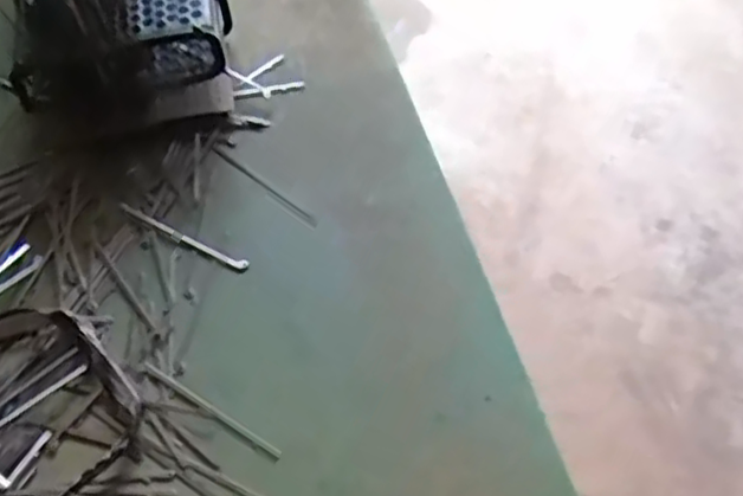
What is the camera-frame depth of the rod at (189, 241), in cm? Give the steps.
Edge pixels: (122, 210), (248, 270)
Actual size across the line of sight ≈ 9.8 cm
Size in the image = √((248 − 122)² + (270 − 210)²) = 140 px
Focal length ≈ 800 px
Distance = focal length × actual size ÷ size in the image = 800 × 9.8 ÷ 140 = 56.0 cm
